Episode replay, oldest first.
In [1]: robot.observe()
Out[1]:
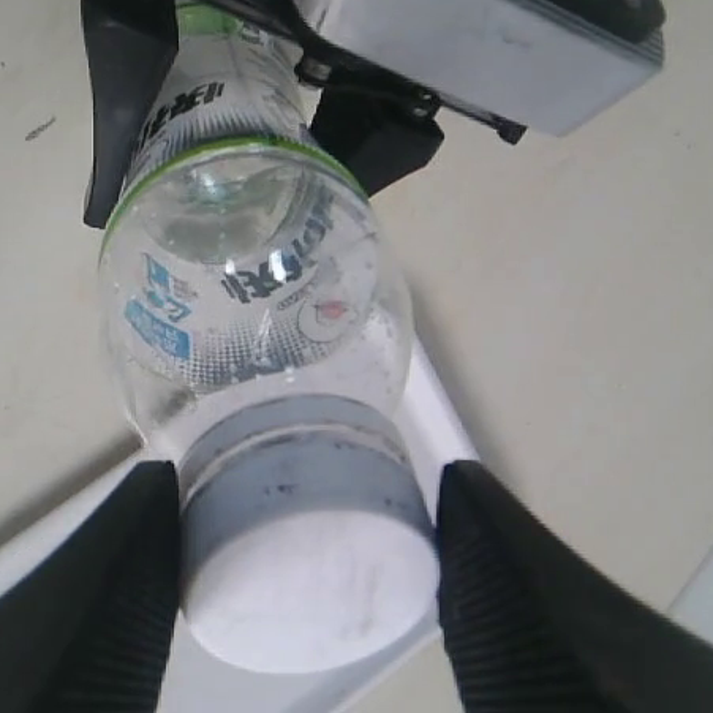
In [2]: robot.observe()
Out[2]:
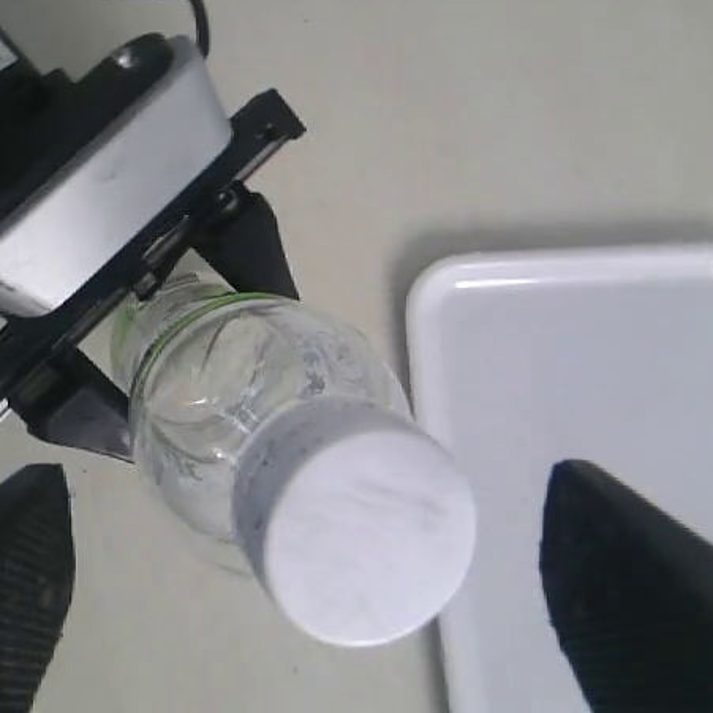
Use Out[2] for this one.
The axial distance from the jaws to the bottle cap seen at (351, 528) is 0.005 meters.
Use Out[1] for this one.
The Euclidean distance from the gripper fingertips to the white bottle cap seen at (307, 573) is 0.026 meters.
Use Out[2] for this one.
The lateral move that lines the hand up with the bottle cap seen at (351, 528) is 0.007 meters right.
